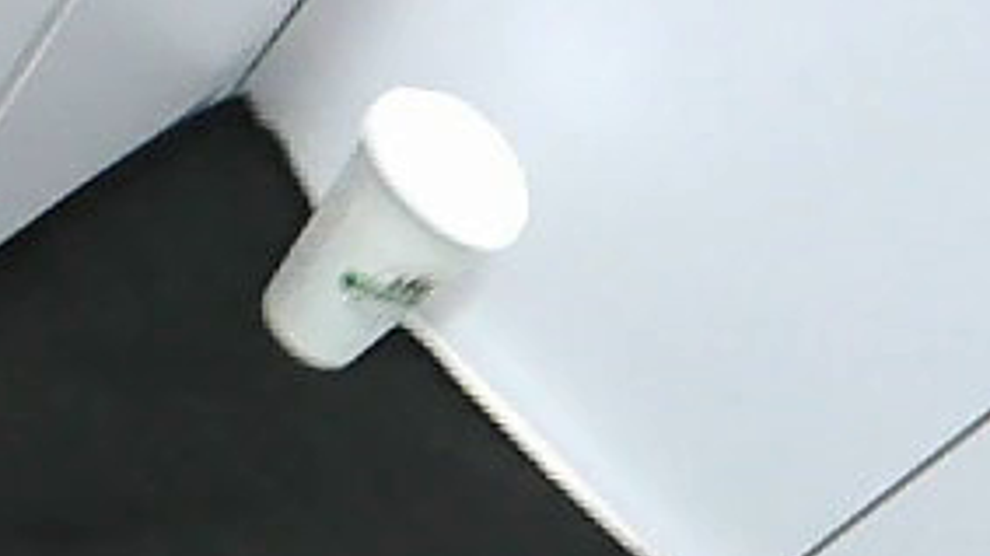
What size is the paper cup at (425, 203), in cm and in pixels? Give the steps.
Real span ≈ 14.1 cm
Edge pixels: (332, 365), (478, 114)
Span in pixels = √((478 - 332)² + (365 - 114)²) = 290 px
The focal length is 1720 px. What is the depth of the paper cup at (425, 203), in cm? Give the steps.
Depth = focal length × real span / span in pixels = 1720 × 14.1 / 290 = 83.6 cm
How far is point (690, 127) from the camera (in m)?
0.865
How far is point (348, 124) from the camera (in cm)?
92.8
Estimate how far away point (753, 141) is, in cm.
85.6
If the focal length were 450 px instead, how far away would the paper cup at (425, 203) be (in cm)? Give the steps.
Depth = focal length × real span / span in pixels = 450 × 14.1 / 290 = 21.9 cm
